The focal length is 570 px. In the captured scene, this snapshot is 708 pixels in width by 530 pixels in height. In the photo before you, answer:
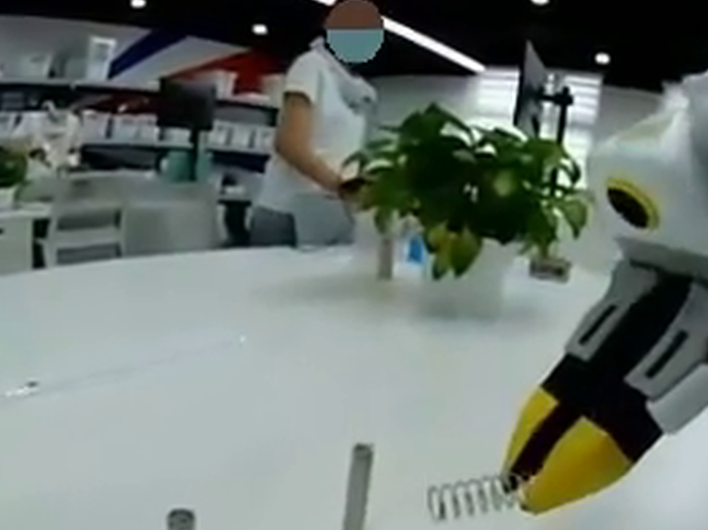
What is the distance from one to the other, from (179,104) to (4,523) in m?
4.26

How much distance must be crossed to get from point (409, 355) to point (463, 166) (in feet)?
1.12

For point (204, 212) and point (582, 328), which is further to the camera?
point (204, 212)

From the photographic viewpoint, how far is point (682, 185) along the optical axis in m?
0.20

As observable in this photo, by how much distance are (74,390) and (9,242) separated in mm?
2544

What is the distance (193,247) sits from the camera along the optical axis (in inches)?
115.11

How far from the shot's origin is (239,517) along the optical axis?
0.971ft

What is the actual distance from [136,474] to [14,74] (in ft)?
18.66

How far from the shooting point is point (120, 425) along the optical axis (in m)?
0.40

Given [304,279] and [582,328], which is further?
[304,279]

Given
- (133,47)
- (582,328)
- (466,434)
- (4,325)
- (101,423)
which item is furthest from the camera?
(133,47)

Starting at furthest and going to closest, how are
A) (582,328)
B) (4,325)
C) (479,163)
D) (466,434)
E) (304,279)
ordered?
1. (304,279)
2. (479,163)
3. (4,325)
4. (466,434)
5. (582,328)

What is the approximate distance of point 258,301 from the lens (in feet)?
2.78

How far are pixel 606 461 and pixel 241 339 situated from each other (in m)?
0.50

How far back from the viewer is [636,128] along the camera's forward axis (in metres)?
0.22

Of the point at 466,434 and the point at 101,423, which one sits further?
the point at 466,434

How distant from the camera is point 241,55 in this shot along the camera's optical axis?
20.343 feet

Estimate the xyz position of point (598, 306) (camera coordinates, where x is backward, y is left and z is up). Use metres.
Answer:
(-0.266, -0.121, -0.017)

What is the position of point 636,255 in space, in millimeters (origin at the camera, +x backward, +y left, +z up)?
(-254, -135, 10)

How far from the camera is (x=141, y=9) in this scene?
5.37m

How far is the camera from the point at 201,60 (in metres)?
5.93

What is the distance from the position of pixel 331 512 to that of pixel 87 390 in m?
0.27

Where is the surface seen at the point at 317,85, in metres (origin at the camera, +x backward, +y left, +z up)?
(-1.570, 0.107, 0.515)
